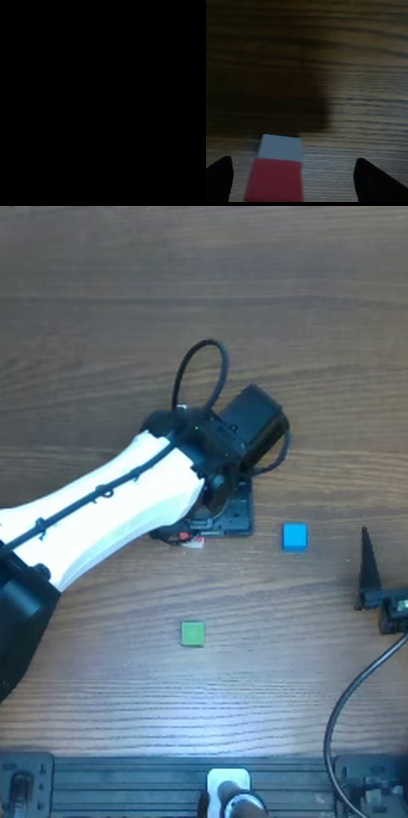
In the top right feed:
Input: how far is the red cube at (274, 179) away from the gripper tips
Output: 1.4 cm.
